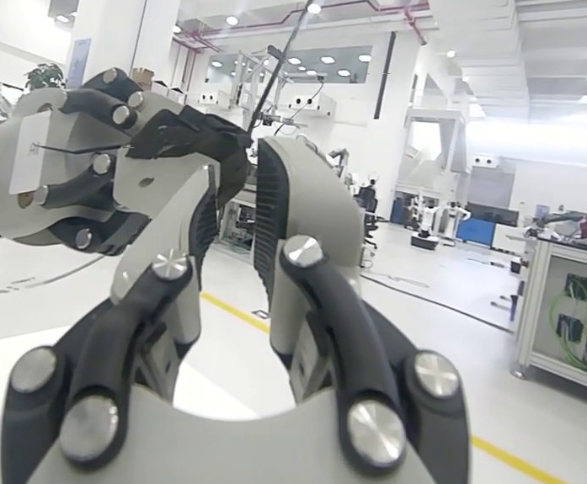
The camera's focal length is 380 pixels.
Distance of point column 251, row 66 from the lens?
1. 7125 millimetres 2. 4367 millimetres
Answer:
2
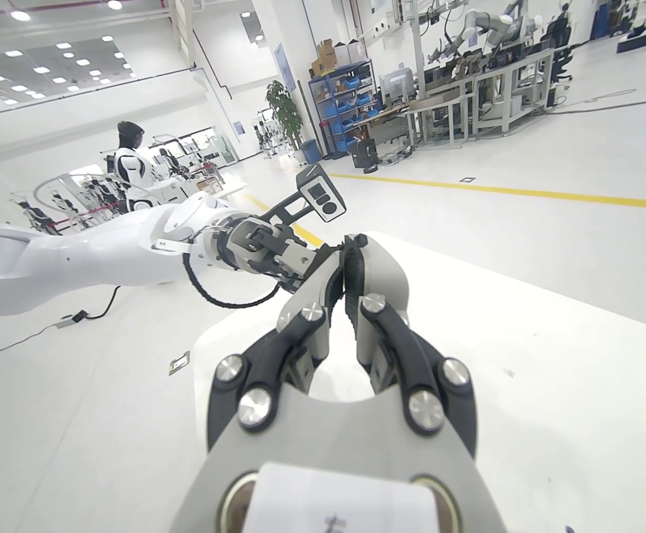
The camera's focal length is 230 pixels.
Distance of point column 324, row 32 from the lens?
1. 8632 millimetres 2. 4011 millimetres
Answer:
2
